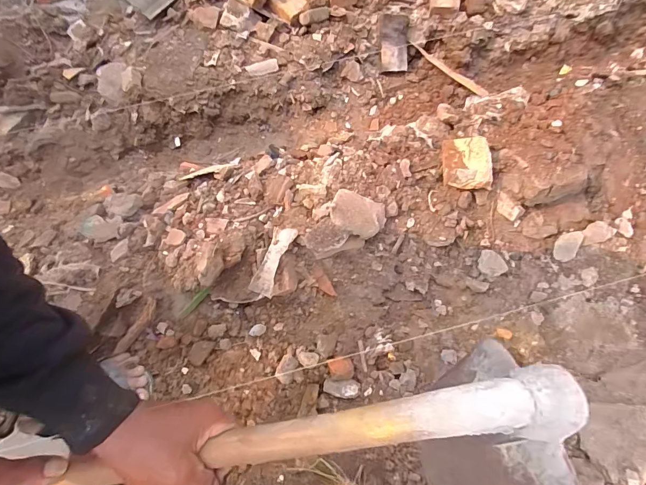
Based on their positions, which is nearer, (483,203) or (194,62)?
(483,203)

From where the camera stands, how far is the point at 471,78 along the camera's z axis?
1581 mm

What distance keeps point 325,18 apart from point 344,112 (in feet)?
1.303

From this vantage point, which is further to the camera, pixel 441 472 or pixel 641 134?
pixel 641 134

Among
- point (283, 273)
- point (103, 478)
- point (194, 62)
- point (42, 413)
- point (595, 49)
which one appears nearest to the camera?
point (42, 413)

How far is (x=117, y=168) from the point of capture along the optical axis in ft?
4.642

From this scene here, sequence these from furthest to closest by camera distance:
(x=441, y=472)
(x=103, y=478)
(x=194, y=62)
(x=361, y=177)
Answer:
(x=194, y=62) → (x=361, y=177) → (x=441, y=472) → (x=103, y=478)

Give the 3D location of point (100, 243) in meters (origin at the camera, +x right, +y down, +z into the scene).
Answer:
(-0.566, 0.001, 0.883)

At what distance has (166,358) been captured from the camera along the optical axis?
80.9 cm

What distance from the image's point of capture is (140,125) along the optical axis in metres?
1.359

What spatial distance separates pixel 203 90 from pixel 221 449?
1302 mm

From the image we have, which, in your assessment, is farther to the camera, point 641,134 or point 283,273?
point 641,134

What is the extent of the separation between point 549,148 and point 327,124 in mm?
845

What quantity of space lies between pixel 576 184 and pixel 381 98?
87.4cm

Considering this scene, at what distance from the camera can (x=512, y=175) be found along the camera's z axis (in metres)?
0.903

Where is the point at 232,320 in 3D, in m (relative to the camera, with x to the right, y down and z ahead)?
(-0.211, 0.178, 0.831)

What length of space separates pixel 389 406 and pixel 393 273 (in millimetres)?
581

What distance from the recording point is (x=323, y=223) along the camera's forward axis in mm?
853

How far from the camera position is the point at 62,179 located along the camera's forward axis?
1.420 m

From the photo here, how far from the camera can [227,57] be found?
139.3 centimetres

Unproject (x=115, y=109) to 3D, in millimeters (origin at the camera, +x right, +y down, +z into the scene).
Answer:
(-810, -518, 1342)

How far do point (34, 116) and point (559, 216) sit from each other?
76.97 inches

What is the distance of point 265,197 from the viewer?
0.903 m
